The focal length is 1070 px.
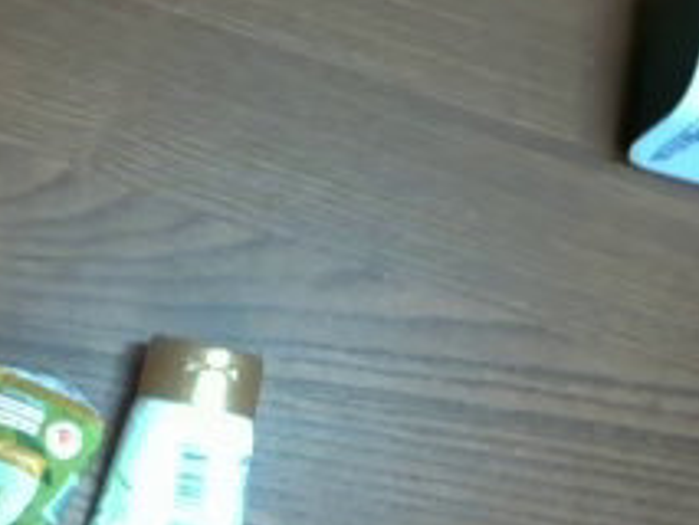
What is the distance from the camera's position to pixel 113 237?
0.46 m

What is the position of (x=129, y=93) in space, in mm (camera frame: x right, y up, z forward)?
(-99, 77, 477)

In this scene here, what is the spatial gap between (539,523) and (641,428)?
2.67 inches

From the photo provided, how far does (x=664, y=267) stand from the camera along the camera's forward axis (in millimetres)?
554

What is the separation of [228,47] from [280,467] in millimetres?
193

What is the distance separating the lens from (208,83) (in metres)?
0.49

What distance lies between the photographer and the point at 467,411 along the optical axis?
1.645ft

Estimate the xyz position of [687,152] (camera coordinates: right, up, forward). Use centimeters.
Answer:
(14.8, 5.0, 53.9)

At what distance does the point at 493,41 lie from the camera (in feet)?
1.80

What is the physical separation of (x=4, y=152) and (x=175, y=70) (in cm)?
8.9

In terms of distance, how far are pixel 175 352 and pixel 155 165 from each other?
0.322 feet

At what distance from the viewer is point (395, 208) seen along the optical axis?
51.1 cm

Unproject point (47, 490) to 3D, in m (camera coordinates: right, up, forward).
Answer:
(-0.111, -0.085, 0.382)

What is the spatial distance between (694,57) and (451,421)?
190 millimetres

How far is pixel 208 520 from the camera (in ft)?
1.34

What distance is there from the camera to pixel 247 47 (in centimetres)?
50.3

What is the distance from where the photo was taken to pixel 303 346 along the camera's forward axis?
1.576 feet

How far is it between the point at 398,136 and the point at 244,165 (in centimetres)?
7.7
